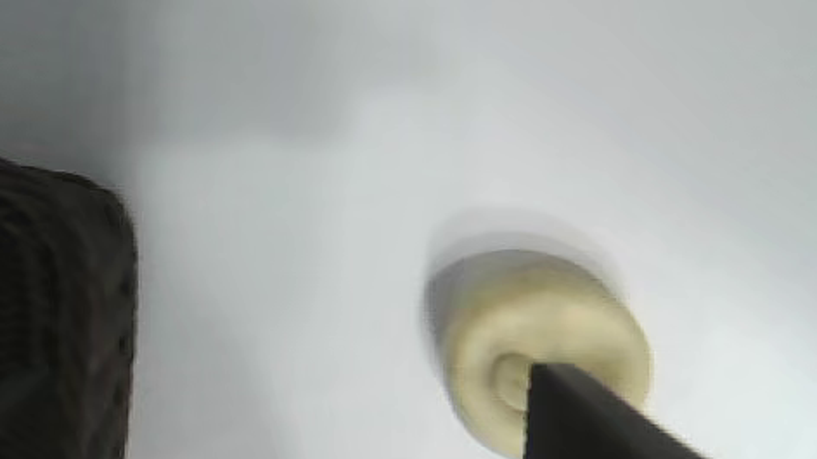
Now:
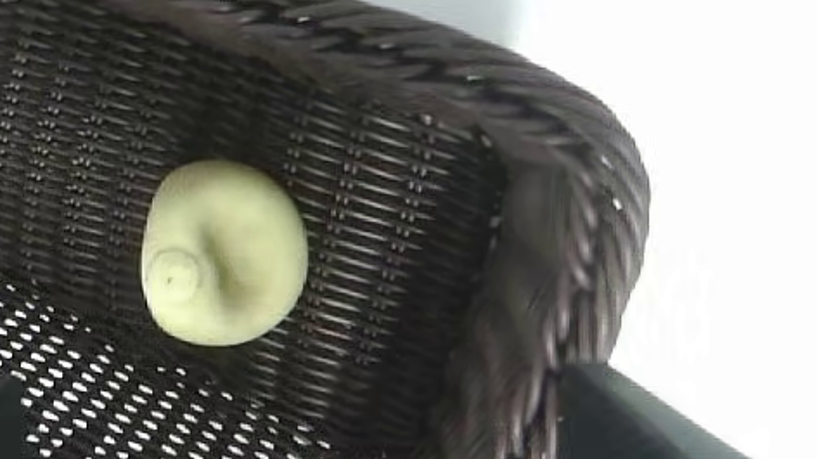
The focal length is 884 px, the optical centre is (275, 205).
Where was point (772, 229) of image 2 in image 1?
[322, 240]
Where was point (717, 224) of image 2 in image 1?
[281, 245]
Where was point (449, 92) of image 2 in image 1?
out of view
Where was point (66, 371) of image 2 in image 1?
out of view
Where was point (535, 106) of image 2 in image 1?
out of view
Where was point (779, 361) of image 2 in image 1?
[356, 350]
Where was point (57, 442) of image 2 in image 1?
out of view
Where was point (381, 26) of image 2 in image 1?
out of view
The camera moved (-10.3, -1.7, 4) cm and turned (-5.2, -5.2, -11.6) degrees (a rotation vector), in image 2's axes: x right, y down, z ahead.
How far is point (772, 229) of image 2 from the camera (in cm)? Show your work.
In image 1: (322, 240)
Lens distortion: small
With the camera's turn undone = (322, 240) rotated by (5.2, 5.2, 11.6) degrees = (403, 177)
Shift in x = 403 − 772 = -369 px
Pixels from centre = 403 − 275 = 128 px
Depth = (focal length × move right − pixels from centre × move ahead) / shift = (884 × (-10.3) − 128 × 4) / (-369) = (-9105.2 − 512) / (-369) = -9617.2 / (-369) = 26.1 cm
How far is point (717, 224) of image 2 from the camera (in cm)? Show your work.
In image 1: (281, 245)
Lens distortion: small
With the camera's turn undone = (281, 245) rotated by (5.2, 5.2, 11.6) degrees = (361, 174)
Shift in x = 361 − 717 = -356 px
Pixels from centre = 361 − 275 = 86 px
Depth = (focal length × move right − pixels from centre × move ahead) / shift = (884 × (-10.3) − 86 × 4) / (-356) = (-9105.2 − 344) / (-356) = -9449.2 / (-356) = 26.5 cm
